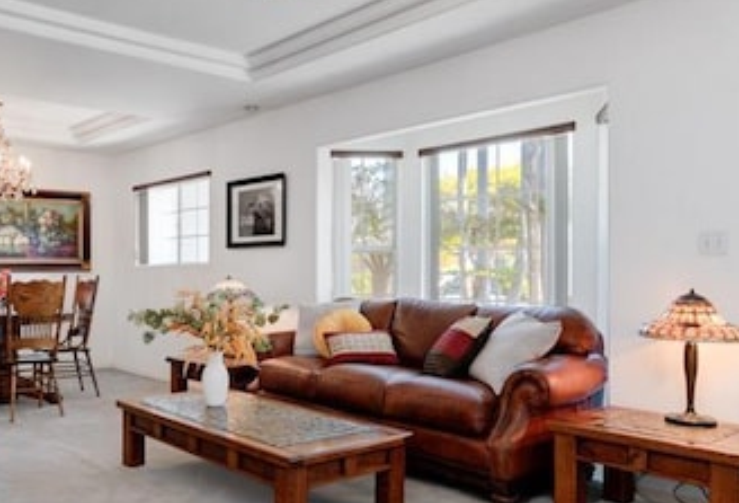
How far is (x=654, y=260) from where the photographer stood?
154 inches

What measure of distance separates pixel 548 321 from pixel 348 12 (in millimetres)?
2063

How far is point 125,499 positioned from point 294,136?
11.1 ft

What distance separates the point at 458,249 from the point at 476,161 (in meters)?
0.65

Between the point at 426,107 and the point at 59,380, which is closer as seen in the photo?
the point at 426,107

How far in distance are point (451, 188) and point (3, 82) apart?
3.33m

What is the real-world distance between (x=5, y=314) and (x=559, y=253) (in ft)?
13.4

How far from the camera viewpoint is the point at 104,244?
8015 mm

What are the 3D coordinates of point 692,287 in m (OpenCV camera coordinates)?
(1.49, 0.18, 3.76)

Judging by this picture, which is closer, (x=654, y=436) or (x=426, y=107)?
(x=654, y=436)

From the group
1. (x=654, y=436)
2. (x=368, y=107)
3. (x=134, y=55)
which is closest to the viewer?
(x=654, y=436)

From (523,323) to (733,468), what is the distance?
1400 millimetres

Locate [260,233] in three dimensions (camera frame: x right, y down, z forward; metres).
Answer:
(-0.93, -0.15, 6.24)

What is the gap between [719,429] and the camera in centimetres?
333

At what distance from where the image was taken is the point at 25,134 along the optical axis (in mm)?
7121

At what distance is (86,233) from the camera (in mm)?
7806

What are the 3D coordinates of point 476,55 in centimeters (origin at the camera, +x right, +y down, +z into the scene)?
(62, -118, 476)

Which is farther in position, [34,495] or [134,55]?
[134,55]

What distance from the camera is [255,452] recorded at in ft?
10.1

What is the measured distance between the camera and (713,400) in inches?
145

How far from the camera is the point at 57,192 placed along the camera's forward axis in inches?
299

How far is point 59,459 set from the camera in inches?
160

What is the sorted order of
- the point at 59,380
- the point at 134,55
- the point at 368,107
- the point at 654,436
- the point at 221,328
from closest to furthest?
1. the point at 654,436
2. the point at 221,328
3. the point at 134,55
4. the point at 368,107
5. the point at 59,380
